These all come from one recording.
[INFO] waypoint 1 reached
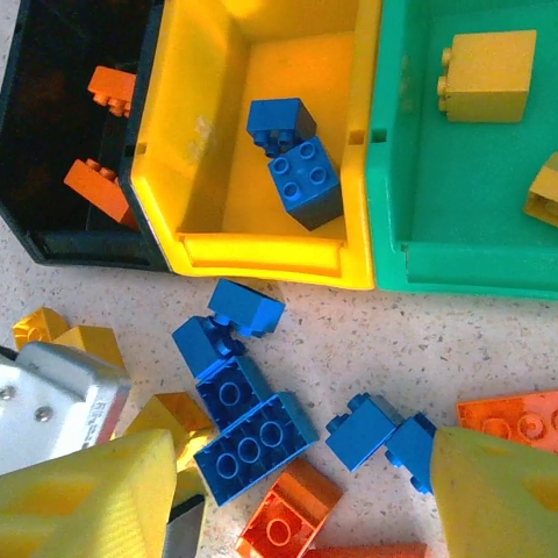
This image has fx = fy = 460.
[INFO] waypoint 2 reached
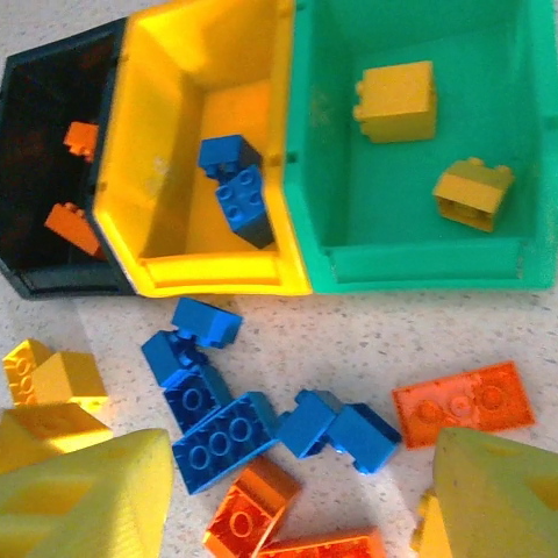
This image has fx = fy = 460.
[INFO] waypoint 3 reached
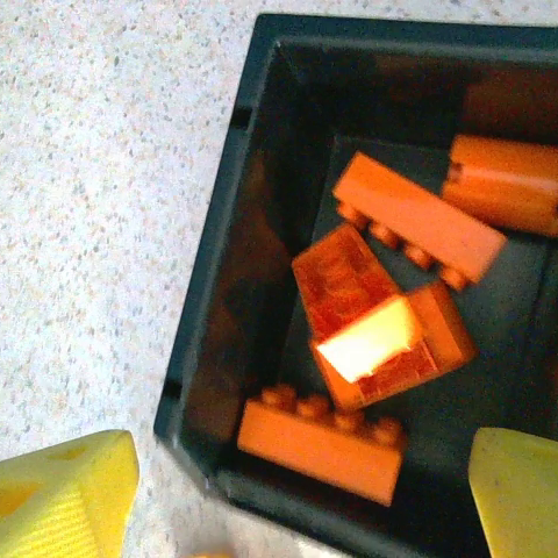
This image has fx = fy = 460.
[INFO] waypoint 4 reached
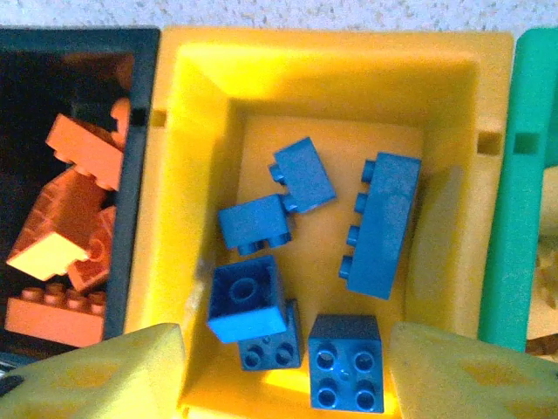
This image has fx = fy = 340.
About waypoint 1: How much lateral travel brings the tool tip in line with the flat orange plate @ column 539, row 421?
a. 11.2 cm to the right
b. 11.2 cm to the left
a
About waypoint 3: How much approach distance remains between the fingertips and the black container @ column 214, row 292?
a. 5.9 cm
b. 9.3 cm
a
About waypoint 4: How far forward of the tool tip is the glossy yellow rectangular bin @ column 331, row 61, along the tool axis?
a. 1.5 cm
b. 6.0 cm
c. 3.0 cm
b
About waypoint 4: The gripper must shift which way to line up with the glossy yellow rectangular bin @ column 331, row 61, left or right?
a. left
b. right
b
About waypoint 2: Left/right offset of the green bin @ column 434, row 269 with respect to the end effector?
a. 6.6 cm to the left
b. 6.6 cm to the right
b
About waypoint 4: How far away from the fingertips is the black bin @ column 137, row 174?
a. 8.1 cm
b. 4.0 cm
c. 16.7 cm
a
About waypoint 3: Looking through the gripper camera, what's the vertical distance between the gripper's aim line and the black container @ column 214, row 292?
0.6 cm up
